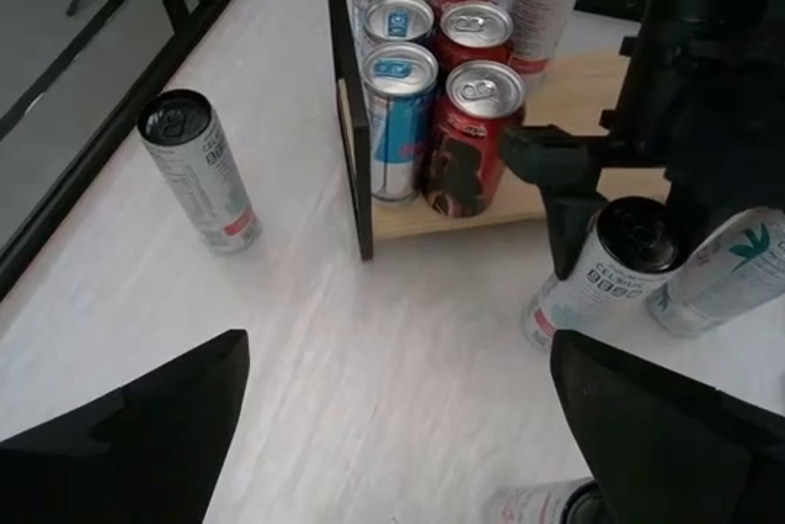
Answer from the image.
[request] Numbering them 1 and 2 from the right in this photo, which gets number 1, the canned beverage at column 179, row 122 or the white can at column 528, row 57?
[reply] The white can.
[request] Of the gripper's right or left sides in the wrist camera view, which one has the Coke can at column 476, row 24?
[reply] Right.
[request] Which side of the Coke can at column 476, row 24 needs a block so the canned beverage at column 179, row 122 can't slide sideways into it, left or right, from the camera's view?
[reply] Left.
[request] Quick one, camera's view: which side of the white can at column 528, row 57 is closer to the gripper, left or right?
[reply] Left.
